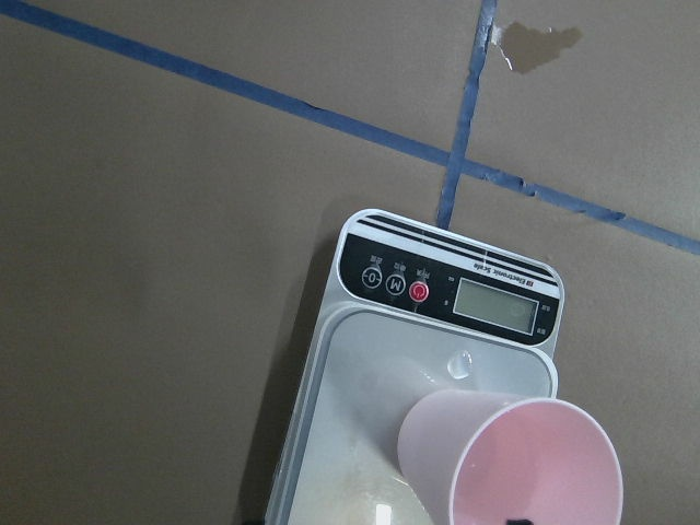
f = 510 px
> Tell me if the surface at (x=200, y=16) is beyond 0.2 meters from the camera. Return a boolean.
True
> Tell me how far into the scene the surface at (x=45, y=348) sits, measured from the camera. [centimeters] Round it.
26
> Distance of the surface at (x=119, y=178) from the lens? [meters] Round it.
0.28
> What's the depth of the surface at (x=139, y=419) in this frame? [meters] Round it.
0.27
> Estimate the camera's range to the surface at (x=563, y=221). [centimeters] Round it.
35
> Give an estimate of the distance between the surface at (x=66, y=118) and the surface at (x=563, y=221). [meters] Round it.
0.31
